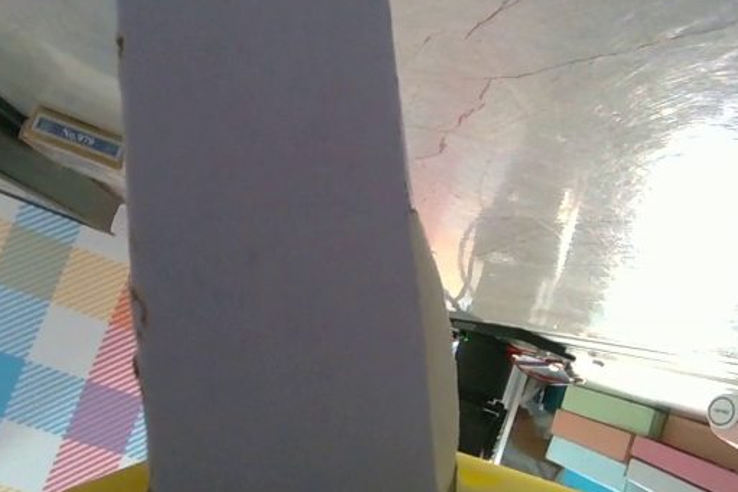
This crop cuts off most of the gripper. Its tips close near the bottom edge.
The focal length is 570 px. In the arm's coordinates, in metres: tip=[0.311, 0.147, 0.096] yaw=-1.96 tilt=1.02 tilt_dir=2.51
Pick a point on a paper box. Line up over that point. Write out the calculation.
Paper box: at (275, 276)
Spot straight below the gripper: (485, 19)
Gap right in the picture ≈ -0.014 m
Gap up in the picture ≈ 0.035 m, after correcting for the viewing angle (in raw pixels, the point is below the landing spot)
Picture right, in the arm's axes = (cos(yaw), sin(yaw)) = (cos(-1.96), sin(-1.96)) = (-0.379, -0.925)
Picture up, in the arm's axes = (-sin(yaw), cos(yaw)) = (0.925, -0.379)
Move = gap right × picture right + gap up × picture up = -0.014 × (-0.379, -0.925) + 0.035 × (0.925, -0.379) = (0.038, 0.000) m
Goal = tip + move = (0.311, 0.147) + (0.038, 0.000) = (0.349, 0.147) m
Distance to move = √(0.038² + 0.000²) = 0.038 m
Already lined up (within 0.02 m)? 0.038 ≥ 0.02, so no
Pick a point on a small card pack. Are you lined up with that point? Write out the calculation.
Small card pack: at (72, 136)
Spot straight below the gripper: (485, 19)
Gap right in the picture ≈ -0.173 m
Gap up in the picture ≈ -0.207 m
Picture right, in the arm's axes = (cos(yaw), sin(yaw)) = (cos(-1.96), sin(-1.96)) = (-0.379, -0.925)
Picture up, in the arm's axes = (-sin(yaw), cos(yaw)) = (0.925, -0.379)
Move = gap right × picture right + gap up × picture up = -0.173 × (-0.379, -0.925) + (-0.207) × (0.925, -0.379) = (-0.126, 0.238) m
Goal = tip + move = (0.311, 0.147) + (-0.126, 0.238) = (0.185, 0.385) m
Distance to move = √((-0.126)² + 0.238²) = 0.269 m
Lined up (within 0.02 m)? 0.269 ≥ 0.02, so no
